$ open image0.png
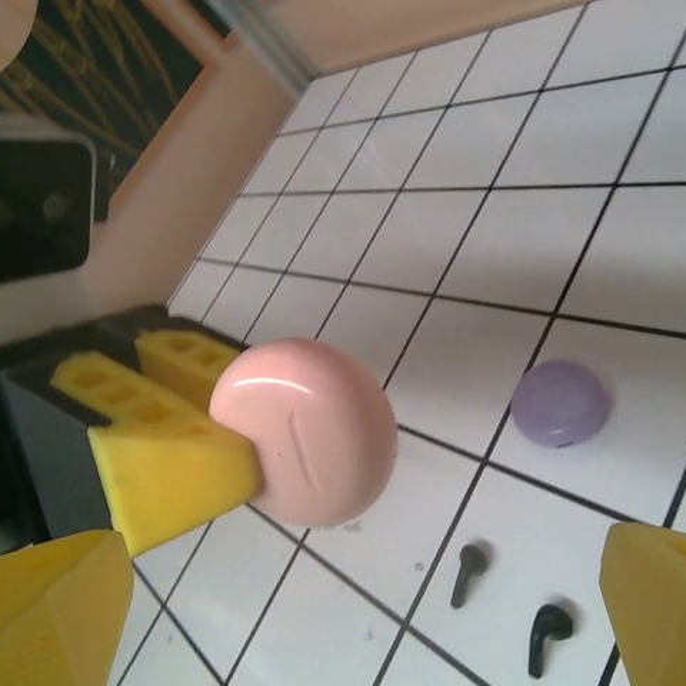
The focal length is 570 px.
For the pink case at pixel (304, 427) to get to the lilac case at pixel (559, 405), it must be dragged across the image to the right.
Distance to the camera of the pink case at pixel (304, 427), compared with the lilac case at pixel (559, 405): closer.
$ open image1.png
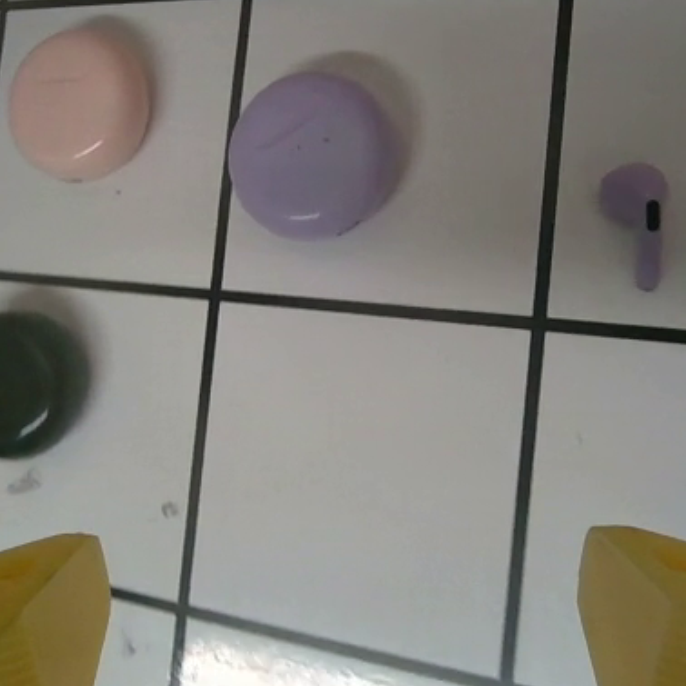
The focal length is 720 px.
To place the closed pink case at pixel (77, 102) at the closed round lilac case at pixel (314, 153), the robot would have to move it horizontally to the right in the image.
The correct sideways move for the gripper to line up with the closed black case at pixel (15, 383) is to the left.
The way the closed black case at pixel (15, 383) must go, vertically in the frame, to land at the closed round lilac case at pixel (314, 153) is up.
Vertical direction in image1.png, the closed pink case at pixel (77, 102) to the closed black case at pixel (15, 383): down.
